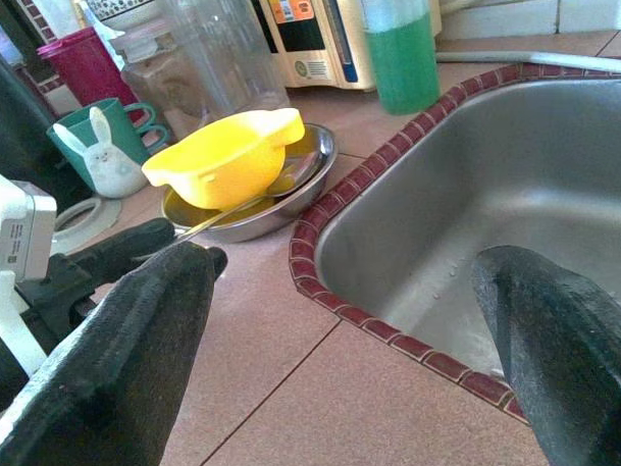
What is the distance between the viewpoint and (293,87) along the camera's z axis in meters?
0.503

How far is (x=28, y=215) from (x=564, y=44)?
46.7 centimetres

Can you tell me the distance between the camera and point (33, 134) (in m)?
0.452

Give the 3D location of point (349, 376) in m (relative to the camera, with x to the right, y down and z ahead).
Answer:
(0.019, 0.071, 0.202)

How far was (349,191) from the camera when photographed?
0.338m

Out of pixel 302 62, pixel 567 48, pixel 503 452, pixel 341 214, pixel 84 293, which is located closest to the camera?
pixel 503 452

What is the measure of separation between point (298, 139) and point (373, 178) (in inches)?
2.86

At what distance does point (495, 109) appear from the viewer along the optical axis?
404 mm

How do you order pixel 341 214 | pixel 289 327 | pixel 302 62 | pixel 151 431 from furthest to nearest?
1. pixel 302 62
2. pixel 341 214
3. pixel 289 327
4. pixel 151 431

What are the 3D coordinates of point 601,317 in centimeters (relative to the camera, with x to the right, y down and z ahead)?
(4.6, 1.3, 6.4)

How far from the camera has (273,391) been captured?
0.693 feet

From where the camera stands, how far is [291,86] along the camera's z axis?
50.3 centimetres

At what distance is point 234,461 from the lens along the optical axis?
0.617ft

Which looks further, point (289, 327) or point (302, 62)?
point (302, 62)

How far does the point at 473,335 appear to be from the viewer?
36.7 centimetres

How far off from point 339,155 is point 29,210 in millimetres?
261

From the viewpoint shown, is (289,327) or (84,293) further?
(289,327)

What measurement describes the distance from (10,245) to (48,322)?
0.140 feet

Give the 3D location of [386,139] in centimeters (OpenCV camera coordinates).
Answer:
(7.1, -8.7, 37.7)

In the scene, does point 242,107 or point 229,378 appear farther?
point 242,107

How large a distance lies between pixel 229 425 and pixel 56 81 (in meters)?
0.712

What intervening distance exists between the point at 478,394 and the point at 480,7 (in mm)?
446

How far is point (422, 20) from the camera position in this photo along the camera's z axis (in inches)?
13.79
